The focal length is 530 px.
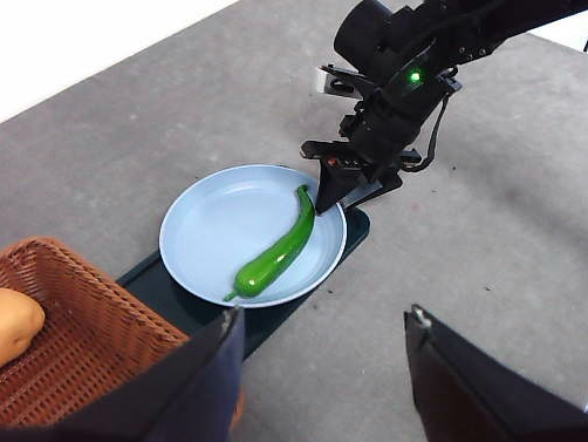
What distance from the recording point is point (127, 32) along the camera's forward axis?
2.774ft

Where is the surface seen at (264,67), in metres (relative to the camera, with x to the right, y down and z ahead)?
(-0.046, -0.239, 0.832)

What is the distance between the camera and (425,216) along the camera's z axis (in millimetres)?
619

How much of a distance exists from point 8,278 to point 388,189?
405 millimetres

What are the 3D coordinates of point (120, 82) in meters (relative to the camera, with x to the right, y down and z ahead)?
(-0.260, -0.207, 0.816)

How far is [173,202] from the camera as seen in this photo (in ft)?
2.137

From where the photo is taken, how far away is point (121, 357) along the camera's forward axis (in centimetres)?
50.3

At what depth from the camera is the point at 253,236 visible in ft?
1.980

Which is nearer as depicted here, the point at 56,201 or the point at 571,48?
the point at 56,201

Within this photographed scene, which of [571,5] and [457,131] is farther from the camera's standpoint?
[457,131]

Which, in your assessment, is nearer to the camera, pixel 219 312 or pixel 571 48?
pixel 219 312

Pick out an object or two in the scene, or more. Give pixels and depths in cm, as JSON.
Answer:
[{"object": "pepper", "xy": [277, 255], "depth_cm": 56.1}, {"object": "basket", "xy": [61, 334], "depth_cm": 52.4}]

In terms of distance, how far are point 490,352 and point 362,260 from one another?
16.0 centimetres

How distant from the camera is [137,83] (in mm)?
814

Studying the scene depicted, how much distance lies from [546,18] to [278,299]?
0.340 m

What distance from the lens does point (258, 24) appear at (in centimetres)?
91.8

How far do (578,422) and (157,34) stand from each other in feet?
3.025

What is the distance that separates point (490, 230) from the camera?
600mm
